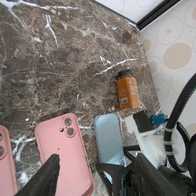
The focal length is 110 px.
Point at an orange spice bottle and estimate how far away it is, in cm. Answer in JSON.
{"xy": [127, 91], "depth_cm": 29.6}
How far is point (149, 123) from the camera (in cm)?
17.2
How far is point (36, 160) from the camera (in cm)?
17.0
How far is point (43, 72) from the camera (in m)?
0.205
